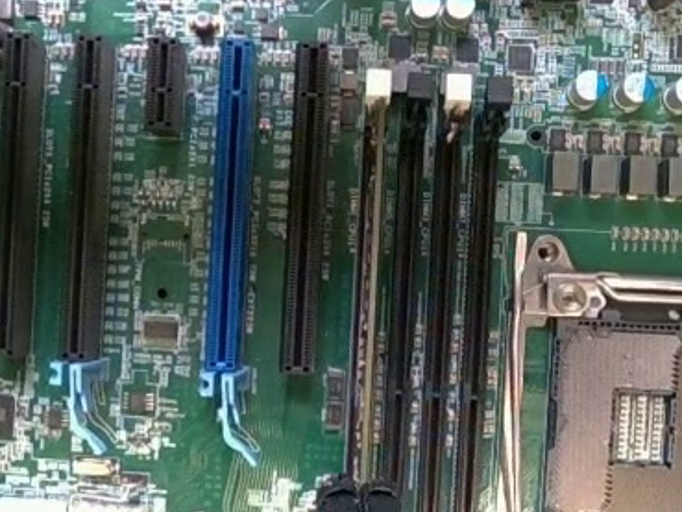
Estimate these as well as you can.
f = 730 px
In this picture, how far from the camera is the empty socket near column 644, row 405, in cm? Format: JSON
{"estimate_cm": 20.1}
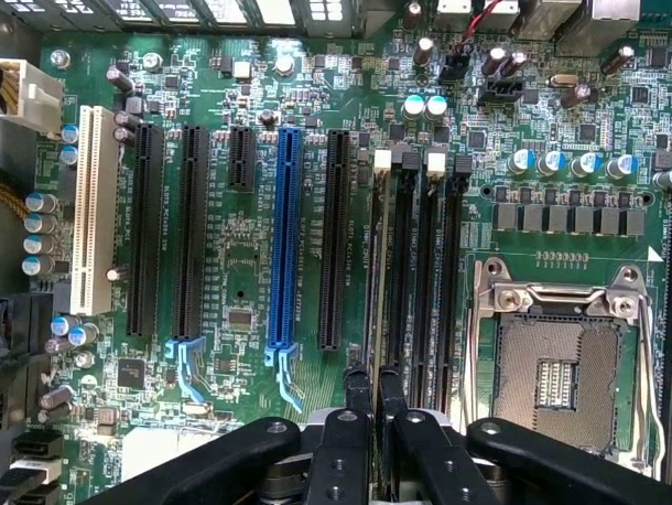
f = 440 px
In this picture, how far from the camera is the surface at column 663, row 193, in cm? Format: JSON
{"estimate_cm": 17.8}
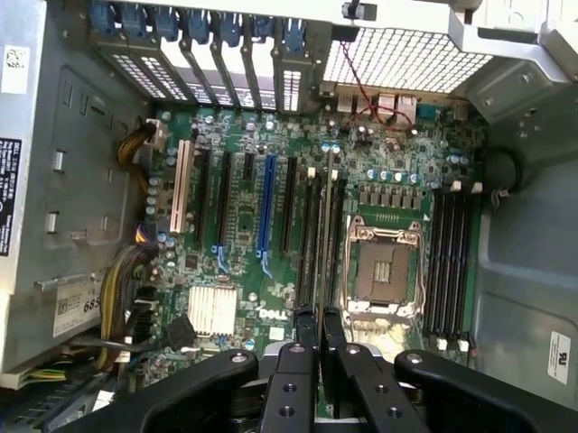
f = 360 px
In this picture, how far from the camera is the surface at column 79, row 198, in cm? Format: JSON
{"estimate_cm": 24.4}
